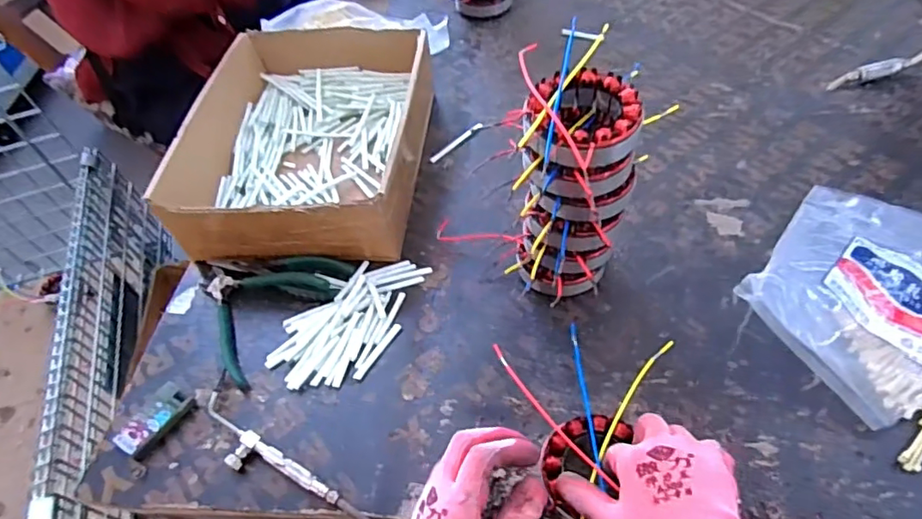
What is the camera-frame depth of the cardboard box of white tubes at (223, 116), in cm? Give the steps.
Edges: (162, 157), (423, 155)
Actual span across the line of sight ≈ 30.4 cm
Span in pixels = √((423 − 162)² + (157 − 155)²) = 261 px
Focal length ≈ 560 px
Distance = focal length × actual span ÷ span in pixels = 560 × 30.4 ÷ 261 = 65.2 cm
